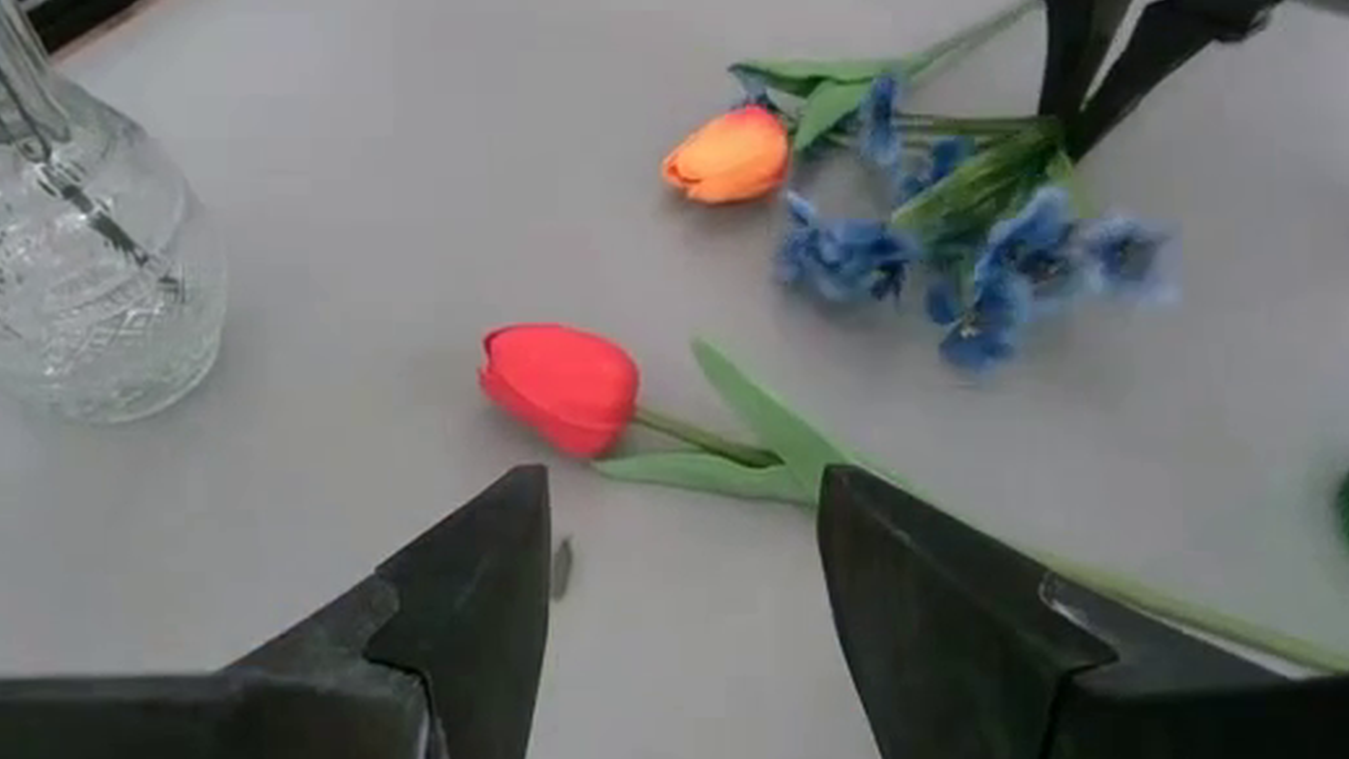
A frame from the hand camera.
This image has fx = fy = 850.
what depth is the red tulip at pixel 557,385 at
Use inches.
9.5 inches
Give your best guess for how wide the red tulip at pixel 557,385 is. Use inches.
1.3 inches
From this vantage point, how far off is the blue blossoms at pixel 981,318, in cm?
28.0 centimetres
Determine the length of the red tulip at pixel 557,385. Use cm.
4.9 centimetres
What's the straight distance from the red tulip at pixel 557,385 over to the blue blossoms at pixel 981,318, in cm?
14.6 centimetres
